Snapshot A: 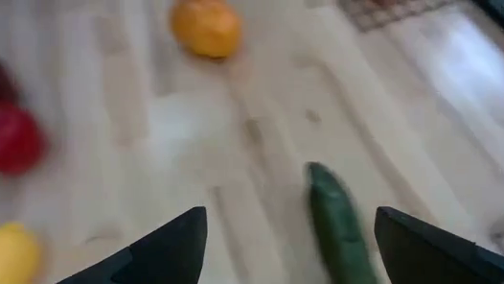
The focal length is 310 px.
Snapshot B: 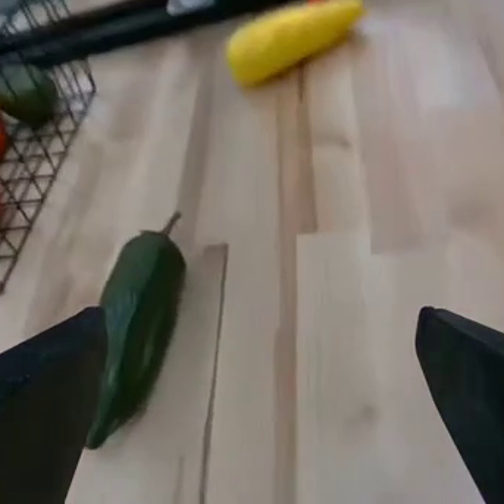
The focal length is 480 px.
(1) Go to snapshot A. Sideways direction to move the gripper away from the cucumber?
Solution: left
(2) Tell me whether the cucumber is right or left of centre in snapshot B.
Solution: left
